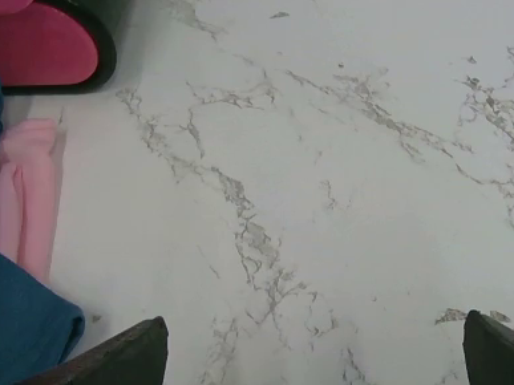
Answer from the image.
Q: How far should the end effector advance along its axis to be level with the cloth seen at (x=24, y=219)?
A: Roughly 9.4 cm ahead of the tips.
Q: Horizontal alignment with the cloth seen at (x=24, y=219) requires moving which way, left or right?
A: Left!
